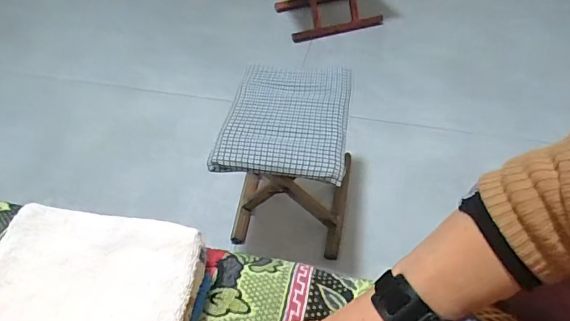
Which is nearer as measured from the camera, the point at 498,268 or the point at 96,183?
the point at 498,268

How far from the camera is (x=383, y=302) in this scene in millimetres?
353

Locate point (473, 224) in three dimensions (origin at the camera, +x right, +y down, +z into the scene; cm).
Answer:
(15.3, 5.1, 33.9)

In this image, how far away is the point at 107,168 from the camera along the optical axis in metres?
1.144

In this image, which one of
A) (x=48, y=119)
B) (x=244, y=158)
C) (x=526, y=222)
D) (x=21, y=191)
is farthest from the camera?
(x=48, y=119)

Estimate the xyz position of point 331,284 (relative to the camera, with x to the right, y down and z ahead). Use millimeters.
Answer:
(47, 127, 430)

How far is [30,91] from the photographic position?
1.401 meters

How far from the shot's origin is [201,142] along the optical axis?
1193mm

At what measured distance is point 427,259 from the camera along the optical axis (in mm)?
353

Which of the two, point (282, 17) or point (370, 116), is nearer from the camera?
point (370, 116)

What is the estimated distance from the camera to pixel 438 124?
1174 mm

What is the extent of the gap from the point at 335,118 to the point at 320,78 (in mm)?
113

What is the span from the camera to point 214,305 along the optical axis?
397 millimetres

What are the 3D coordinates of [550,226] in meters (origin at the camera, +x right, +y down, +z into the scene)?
(0.192, 0.048, 0.302)

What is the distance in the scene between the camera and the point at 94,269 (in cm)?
36.6

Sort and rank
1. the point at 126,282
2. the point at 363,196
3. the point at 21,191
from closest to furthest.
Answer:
1. the point at 126,282
2. the point at 363,196
3. the point at 21,191

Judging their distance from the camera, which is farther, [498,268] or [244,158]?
[244,158]

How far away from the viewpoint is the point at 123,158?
116.5 cm

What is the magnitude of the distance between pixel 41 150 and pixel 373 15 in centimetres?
121.7

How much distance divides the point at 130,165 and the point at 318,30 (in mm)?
798

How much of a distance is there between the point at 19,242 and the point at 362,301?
0.313m

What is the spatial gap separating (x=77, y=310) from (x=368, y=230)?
73.2 centimetres

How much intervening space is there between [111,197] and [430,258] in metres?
0.937
